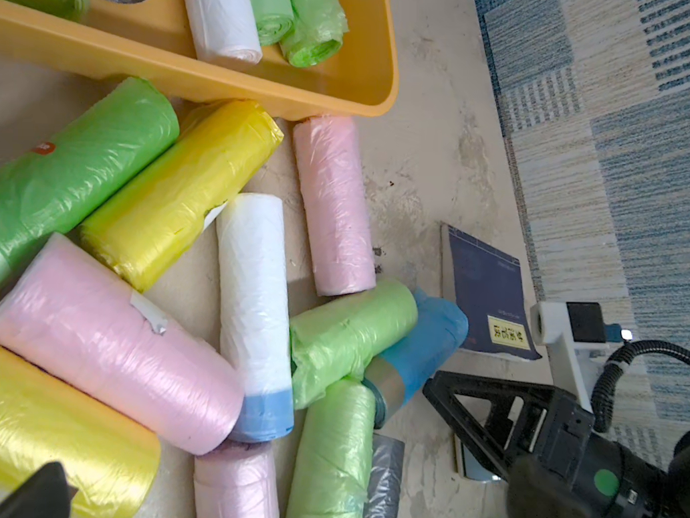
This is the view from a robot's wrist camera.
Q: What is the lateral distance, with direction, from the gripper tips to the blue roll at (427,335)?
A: Right 4.7in
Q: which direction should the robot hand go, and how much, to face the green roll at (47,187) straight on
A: Left 4.5in, up 0.3in
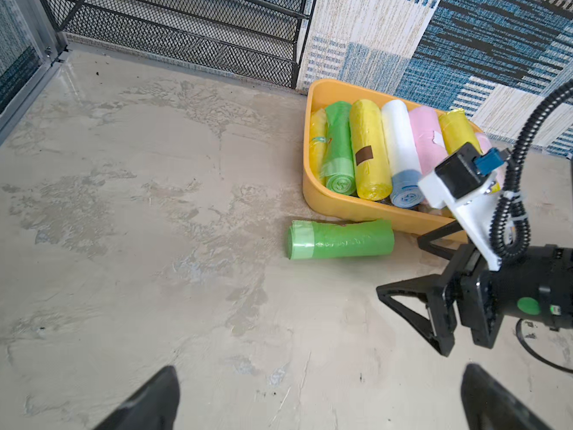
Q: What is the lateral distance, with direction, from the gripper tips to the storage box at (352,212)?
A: Right 1.7in
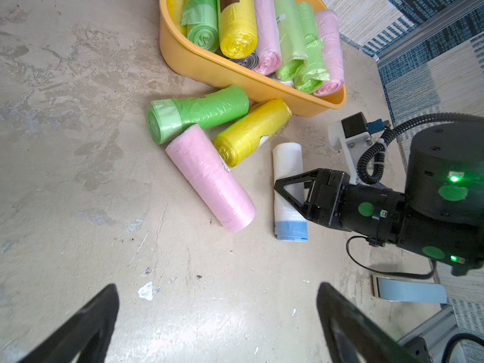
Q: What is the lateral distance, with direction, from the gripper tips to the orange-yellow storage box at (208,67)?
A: Left 0.6in
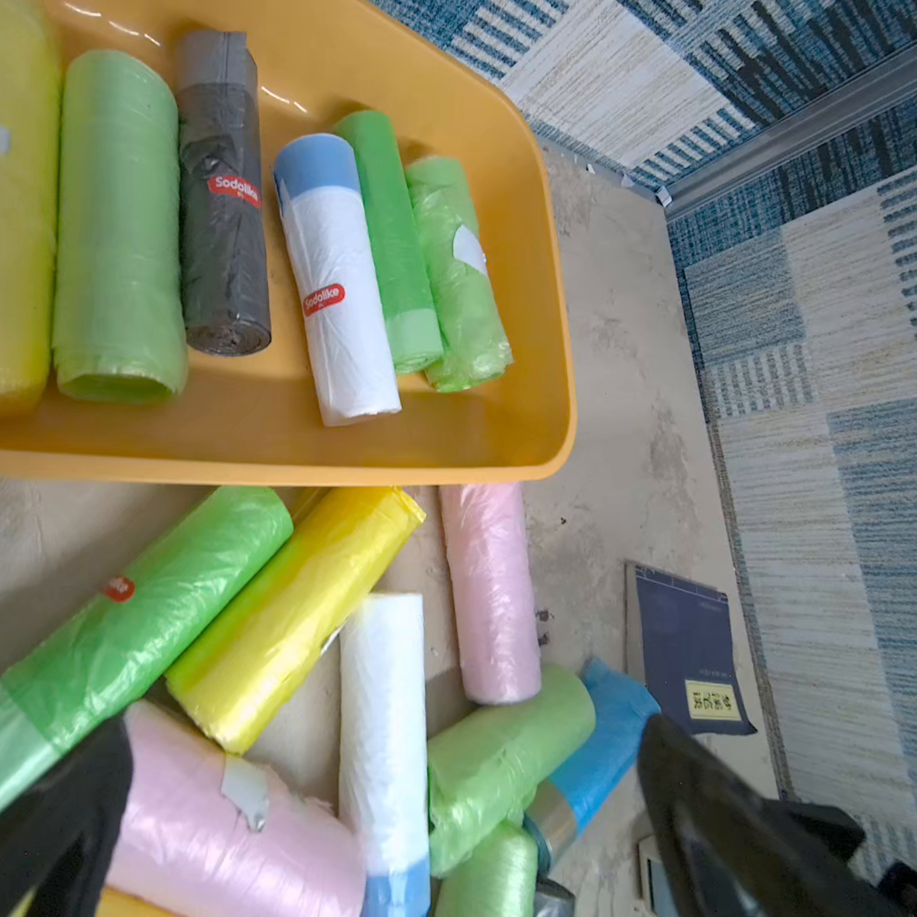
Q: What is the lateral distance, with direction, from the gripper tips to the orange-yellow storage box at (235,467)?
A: Left 2.2in
